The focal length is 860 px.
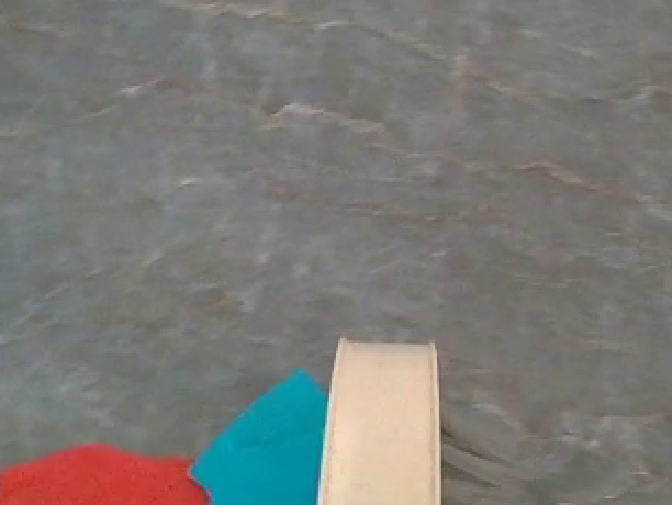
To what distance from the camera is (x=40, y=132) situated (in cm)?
27.1

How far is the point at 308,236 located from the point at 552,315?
79 millimetres

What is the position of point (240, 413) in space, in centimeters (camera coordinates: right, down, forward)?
(-2.6, 4.5, 24.1)

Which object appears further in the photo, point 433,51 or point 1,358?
point 433,51

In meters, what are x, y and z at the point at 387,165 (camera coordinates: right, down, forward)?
(0.017, -0.028, 0.279)

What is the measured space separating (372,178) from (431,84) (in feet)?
0.144

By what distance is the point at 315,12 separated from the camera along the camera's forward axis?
0.302 metres

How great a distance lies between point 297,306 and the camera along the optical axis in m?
0.256

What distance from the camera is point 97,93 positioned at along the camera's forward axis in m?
0.279

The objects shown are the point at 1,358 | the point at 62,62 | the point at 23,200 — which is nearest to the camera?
the point at 1,358

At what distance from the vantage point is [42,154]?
26.8cm

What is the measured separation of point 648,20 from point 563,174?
0.264ft

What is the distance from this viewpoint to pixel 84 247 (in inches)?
10.10

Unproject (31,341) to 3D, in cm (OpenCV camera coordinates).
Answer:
(-8.5, 2.5, 24.3)

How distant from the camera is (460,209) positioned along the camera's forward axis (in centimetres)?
27.5

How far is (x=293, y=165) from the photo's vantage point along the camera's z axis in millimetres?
275

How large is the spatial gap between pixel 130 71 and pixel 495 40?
5.00 inches

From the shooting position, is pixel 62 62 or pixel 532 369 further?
pixel 62 62

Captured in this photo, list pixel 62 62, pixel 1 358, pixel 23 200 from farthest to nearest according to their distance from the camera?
1. pixel 62 62
2. pixel 23 200
3. pixel 1 358

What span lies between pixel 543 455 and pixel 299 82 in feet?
0.468

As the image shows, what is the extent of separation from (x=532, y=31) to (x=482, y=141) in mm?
53

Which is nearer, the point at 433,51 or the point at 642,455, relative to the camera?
the point at 642,455

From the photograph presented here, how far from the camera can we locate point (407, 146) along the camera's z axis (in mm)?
283
